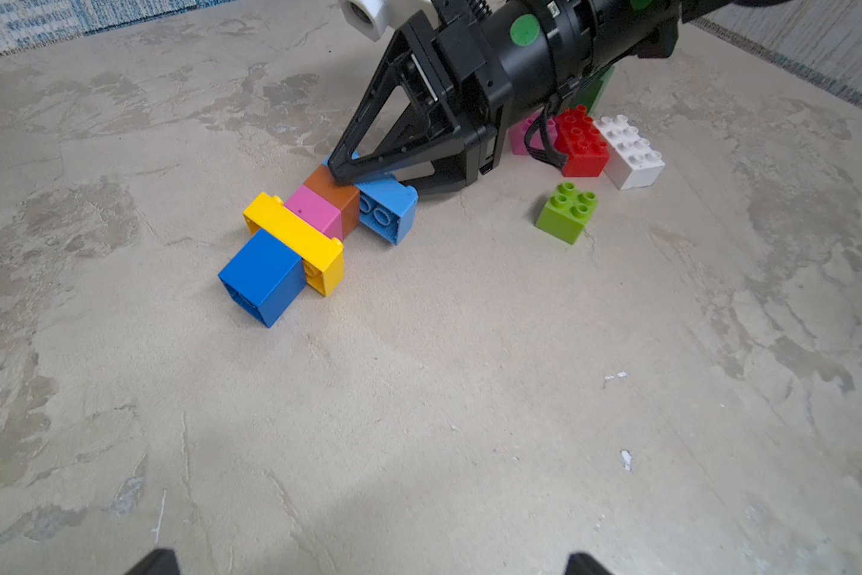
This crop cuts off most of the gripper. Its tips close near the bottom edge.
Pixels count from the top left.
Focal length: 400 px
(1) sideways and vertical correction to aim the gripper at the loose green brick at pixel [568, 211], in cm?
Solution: Right: 13.8 cm, up: 3.8 cm.
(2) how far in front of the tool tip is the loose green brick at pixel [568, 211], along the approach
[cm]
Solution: 23.3 cm.
